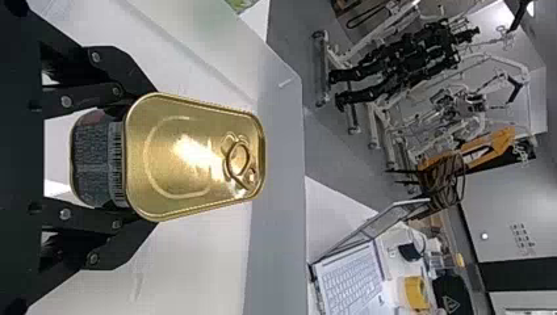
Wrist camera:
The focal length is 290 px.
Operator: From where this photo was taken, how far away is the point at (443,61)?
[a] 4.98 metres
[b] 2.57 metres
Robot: [b]
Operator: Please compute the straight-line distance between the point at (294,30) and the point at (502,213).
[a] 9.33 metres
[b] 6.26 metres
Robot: [b]
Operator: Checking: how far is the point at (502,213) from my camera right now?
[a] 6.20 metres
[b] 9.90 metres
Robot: [a]
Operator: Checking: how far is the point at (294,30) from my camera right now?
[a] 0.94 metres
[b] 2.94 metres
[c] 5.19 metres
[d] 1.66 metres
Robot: [b]
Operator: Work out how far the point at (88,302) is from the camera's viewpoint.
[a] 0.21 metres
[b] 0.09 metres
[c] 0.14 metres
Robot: [a]
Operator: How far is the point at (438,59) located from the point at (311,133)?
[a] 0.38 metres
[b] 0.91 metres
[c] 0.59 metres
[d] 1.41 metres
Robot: [d]
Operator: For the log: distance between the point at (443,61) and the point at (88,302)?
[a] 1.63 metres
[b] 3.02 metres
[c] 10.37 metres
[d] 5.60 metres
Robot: [b]
